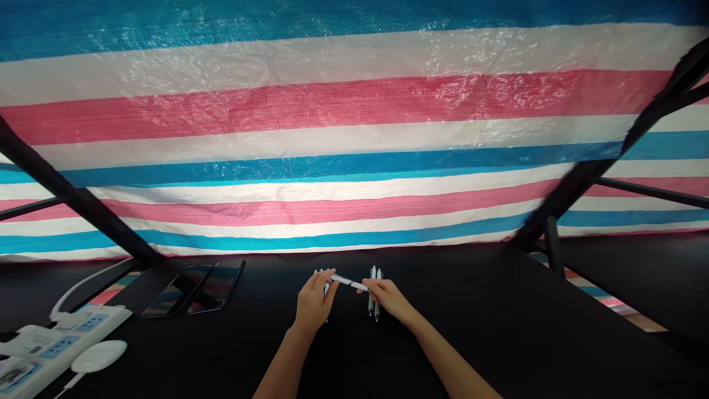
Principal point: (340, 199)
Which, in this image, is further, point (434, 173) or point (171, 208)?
point (171, 208)

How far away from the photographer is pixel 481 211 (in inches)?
17.50

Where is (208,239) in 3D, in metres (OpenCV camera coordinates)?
(-0.353, 0.140, 0.466)

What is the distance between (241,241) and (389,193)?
1.355 feet

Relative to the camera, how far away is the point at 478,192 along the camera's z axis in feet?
1.307

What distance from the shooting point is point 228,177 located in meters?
0.333

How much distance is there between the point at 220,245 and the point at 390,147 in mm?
531

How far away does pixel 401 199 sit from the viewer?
383mm

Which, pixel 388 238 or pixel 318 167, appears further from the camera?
pixel 388 238

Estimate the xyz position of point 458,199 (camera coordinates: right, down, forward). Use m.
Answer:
(0.269, -0.002, 0.400)

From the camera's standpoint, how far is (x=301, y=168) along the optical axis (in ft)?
1.032

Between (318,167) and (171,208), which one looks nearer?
(318,167)

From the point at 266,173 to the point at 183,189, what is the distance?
0.732 ft

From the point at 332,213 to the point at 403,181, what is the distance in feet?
0.568

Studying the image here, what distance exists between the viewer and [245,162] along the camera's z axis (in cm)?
31.6

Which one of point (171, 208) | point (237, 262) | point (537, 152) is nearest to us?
point (537, 152)

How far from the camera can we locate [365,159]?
12.25 inches

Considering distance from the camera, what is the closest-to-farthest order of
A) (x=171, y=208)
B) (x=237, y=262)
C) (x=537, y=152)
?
(x=537, y=152), (x=171, y=208), (x=237, y=262)

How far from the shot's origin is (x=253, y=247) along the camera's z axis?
0.477 m

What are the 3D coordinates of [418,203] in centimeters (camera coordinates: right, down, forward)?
(17.7, 1.1, 39.4)

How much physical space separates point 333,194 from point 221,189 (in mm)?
247

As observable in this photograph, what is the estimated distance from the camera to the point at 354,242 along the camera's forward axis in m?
0.486

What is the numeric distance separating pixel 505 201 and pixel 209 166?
0.677m
